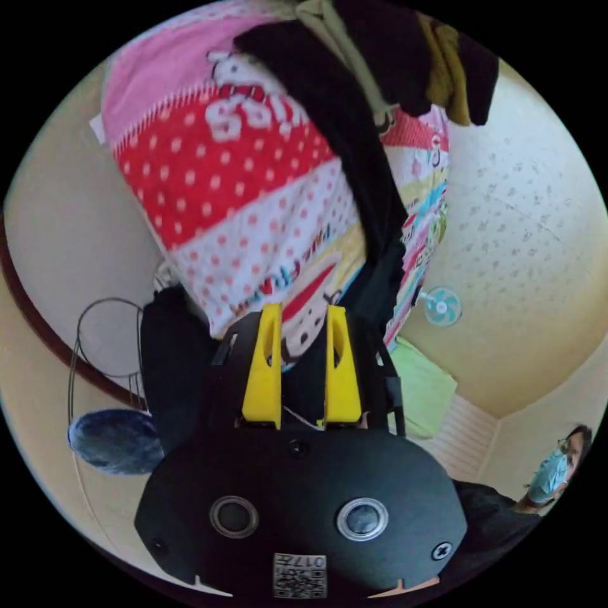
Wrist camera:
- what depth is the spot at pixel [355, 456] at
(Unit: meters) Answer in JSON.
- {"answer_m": 0.043}
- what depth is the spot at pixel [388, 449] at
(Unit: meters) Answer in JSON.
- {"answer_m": 0.045}
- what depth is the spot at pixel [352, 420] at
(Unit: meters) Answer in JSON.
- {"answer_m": 0.061}
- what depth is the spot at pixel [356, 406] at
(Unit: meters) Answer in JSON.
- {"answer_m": 0.065}
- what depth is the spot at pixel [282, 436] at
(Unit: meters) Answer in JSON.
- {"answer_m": 0.049}
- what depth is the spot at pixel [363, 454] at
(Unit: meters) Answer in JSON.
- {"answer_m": 0.044}
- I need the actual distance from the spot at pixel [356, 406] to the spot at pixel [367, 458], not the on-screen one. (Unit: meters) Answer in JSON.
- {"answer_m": 0.024}
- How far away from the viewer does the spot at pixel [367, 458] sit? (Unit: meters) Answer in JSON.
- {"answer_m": 0.043}
